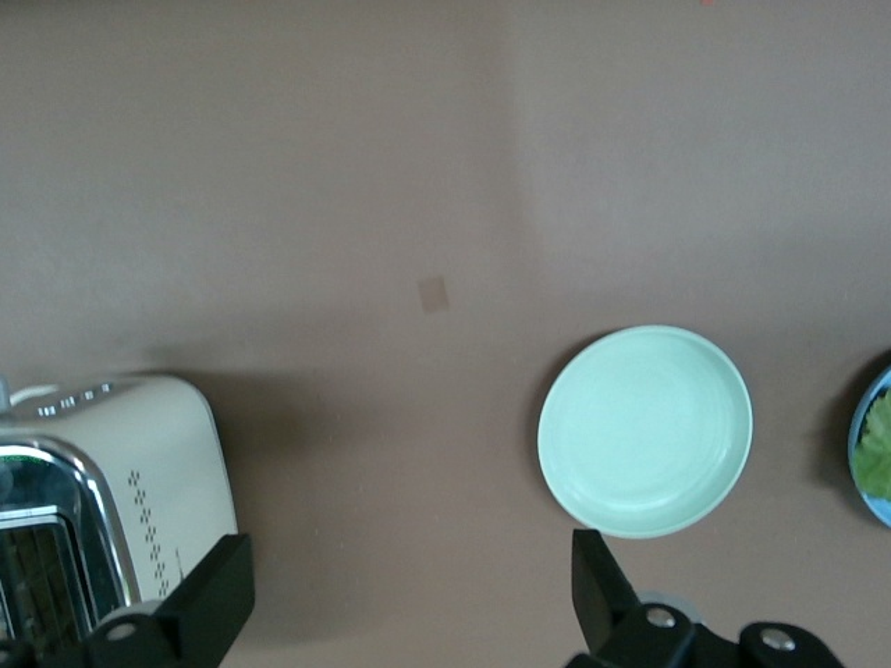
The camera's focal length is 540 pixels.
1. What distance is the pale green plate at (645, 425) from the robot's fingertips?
39.0cm
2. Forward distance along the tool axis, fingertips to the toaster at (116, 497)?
15.6cm
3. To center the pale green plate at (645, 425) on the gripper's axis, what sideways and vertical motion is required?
Right by 19.2cm; down by 4.7cm
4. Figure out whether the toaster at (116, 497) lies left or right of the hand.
Left
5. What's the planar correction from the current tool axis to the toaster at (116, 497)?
Left by 19.3cm; down by 4.7cm
